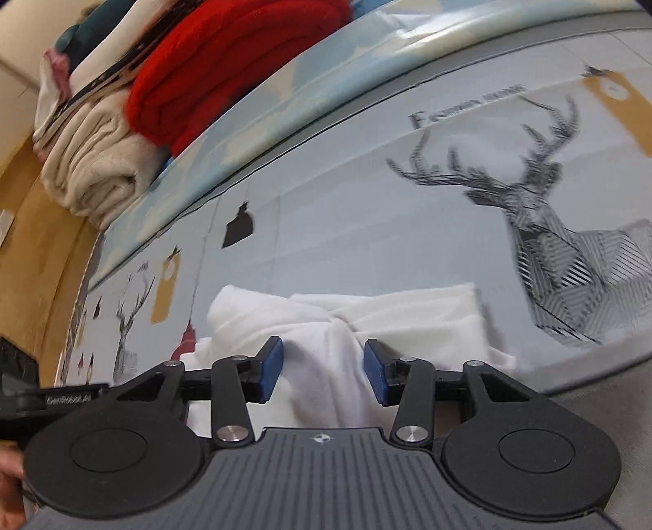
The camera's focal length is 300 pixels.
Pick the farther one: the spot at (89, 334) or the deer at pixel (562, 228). spot at (89, 334)
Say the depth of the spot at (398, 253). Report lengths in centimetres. 22.5
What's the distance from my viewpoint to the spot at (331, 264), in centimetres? 26.1
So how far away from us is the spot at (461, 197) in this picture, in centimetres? 21.5
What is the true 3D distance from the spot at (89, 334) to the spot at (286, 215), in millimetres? 742
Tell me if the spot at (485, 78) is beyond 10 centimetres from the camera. Yep.
